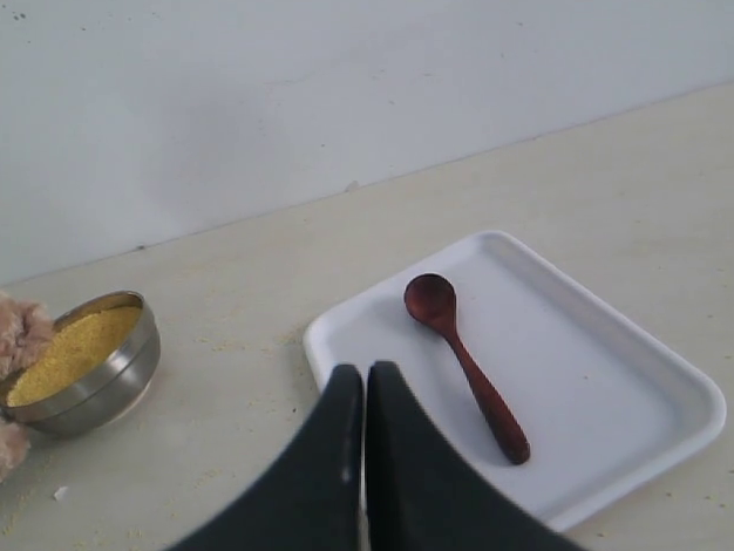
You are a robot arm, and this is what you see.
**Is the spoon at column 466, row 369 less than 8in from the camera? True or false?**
False.

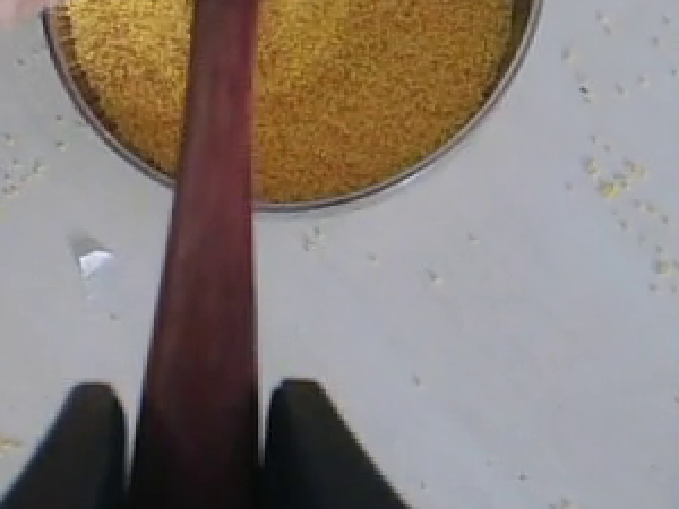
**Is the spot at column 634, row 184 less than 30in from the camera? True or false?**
True.

